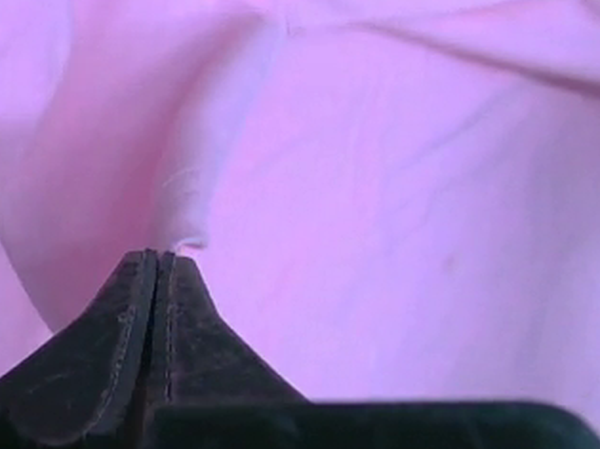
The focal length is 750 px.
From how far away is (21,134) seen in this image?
0.22 metres

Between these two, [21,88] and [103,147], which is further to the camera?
[103,147]

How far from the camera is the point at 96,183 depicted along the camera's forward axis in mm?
248

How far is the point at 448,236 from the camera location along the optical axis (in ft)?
1.38

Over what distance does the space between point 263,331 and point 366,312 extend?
0.07m

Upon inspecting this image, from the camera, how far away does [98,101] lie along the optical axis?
0.841 ft

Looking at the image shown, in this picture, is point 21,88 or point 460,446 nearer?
point 460,446

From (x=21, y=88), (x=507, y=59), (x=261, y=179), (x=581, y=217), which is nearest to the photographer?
(x=21, y=88)

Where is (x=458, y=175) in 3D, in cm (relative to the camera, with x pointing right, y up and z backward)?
(8.4, 2.7, -41.9)

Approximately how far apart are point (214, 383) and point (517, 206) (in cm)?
39.8

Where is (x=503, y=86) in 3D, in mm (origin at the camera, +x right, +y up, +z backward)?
(113, 78, -435)

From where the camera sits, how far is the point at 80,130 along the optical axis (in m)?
0.25

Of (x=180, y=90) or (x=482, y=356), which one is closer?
(x=180, y=90)

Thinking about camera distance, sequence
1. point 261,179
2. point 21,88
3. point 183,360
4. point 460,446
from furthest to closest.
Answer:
point 261,179, point 21,88, point 183,360, point 460,446

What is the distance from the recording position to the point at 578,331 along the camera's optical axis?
0.52 meters

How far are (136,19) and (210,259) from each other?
10.7cm

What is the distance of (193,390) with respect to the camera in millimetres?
81

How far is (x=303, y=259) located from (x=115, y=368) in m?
0.27

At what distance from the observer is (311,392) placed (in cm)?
36.6

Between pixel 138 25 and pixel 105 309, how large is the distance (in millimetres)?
183

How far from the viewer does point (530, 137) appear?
1.499ft

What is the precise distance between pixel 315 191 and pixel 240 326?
0.07m

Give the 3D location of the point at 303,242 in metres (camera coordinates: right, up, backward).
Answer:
(0.001, -0.008, -0.351)
